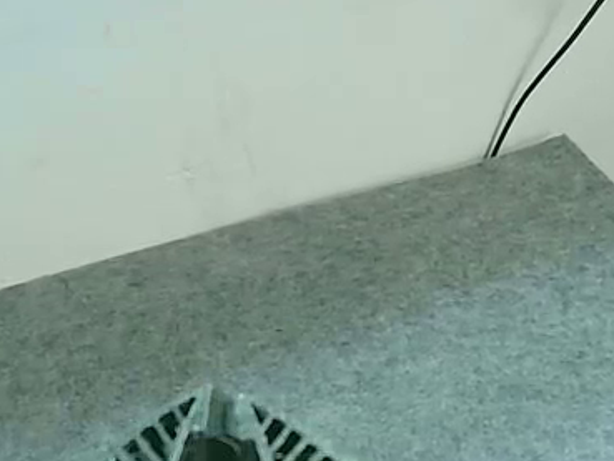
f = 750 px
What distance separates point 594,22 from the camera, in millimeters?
460 millimetres
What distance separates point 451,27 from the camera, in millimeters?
418 millimetres
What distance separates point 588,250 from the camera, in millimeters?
459 millimetres
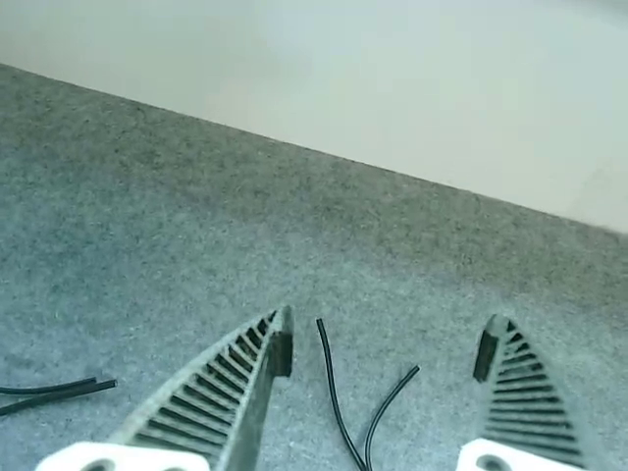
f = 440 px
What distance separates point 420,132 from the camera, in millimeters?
392 millimetres
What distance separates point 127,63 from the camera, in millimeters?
413 millimetres
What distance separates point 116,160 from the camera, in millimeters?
414 millimetres
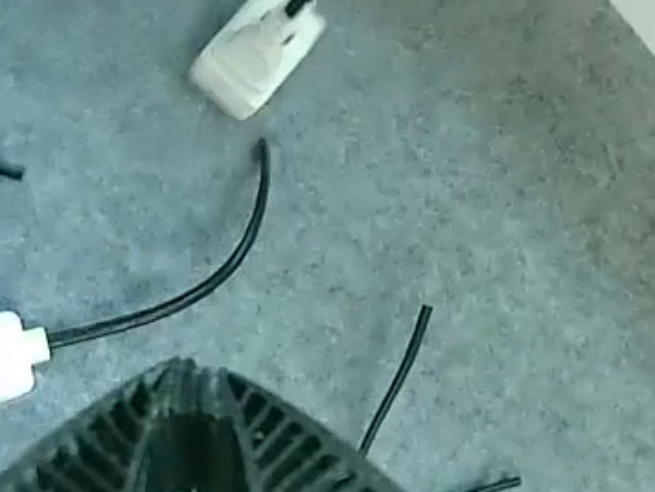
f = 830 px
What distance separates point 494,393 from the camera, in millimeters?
345 millimetres
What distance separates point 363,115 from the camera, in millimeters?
342 millimetres
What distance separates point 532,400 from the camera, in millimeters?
350 millimetres
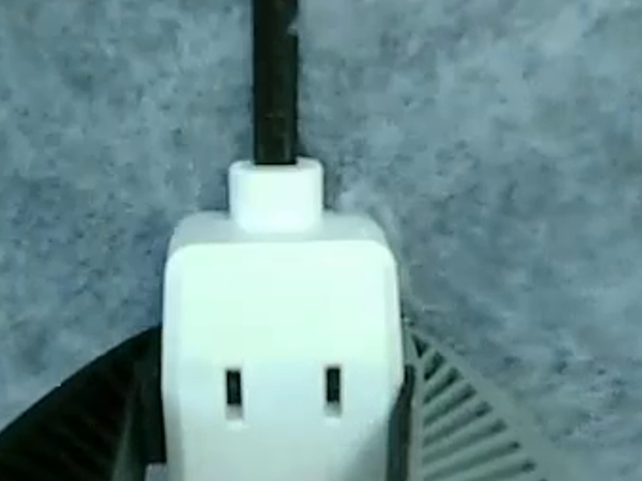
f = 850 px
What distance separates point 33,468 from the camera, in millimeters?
96 millimetres
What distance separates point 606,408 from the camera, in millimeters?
134 millimetres
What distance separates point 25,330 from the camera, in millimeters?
119 millimetres
